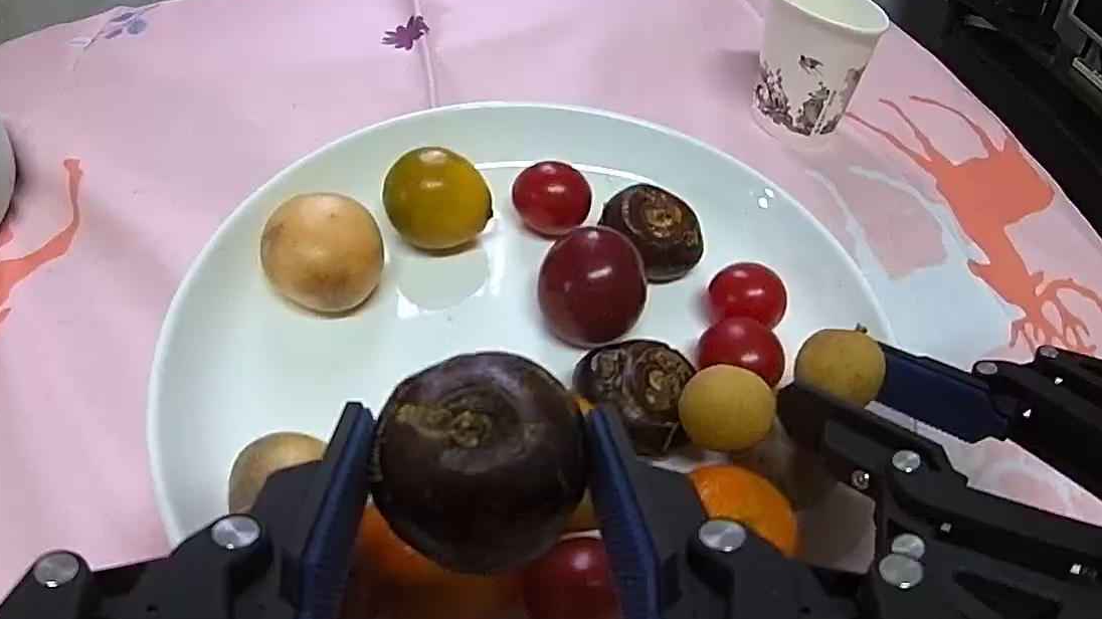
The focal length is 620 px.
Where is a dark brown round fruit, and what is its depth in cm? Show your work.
Position in the image: (663, 226)
Endpoints: (623, 188), (691, 269)
Span in the image = √((691 - 623)² + (269 - 188)²) = 106 px
True span ≈ 4.2 cm
Depth = focal length · true span / span in the image = 620 · 4.2 / 106 = 24.6 cm
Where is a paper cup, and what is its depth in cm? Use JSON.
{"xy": [818, 40], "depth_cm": 26.0}
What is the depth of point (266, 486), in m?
0.092
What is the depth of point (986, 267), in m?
0.239
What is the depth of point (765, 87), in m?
0.309
